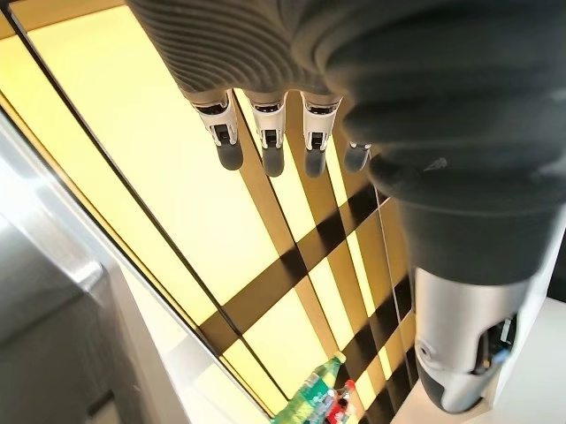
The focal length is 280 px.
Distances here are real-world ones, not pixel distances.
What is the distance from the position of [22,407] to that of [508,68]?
0.297m

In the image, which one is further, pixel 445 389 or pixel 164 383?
pixel 164 383

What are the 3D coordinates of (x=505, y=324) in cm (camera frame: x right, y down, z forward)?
(4.9, 2.2, 6.3)

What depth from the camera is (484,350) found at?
0.064 meters

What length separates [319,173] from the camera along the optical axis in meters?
0.171

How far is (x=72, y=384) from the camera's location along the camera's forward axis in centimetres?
19.4

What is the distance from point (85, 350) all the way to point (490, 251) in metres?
0.273

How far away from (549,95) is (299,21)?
4.5 centimetres

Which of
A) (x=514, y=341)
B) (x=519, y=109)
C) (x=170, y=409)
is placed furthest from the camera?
(x=170, y=409)

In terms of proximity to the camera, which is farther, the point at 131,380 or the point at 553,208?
the point at 131,380

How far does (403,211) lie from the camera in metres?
0.064

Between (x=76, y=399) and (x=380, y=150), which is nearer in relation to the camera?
(x=380, y=150)

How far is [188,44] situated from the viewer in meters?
0.068

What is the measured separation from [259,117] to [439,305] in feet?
0.370

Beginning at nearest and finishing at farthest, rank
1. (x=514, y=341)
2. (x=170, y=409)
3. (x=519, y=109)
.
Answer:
(x=519, y=109), (x=514, y=341), (x=170, y=409)

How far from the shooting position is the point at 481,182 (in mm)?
52

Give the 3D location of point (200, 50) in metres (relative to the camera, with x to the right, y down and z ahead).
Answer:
(-0.022, -0.044, 0.069)

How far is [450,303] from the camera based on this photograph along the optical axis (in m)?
0.064

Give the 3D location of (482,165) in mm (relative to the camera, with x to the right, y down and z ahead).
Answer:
(36, -12, 51)

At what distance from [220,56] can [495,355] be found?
9.8 centimetres

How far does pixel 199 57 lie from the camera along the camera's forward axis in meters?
0.072

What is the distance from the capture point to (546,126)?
0.045 m

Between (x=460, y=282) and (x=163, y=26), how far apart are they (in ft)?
0.292
